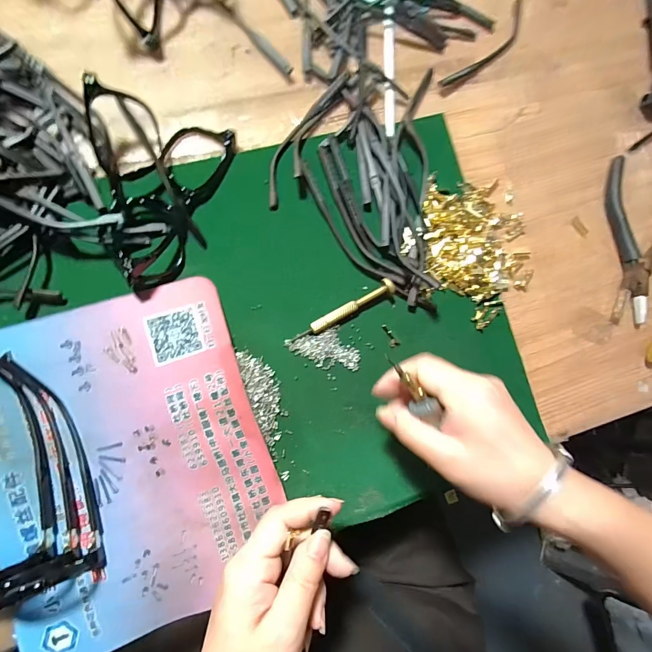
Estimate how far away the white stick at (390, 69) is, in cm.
31.9
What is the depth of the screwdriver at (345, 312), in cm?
29.4
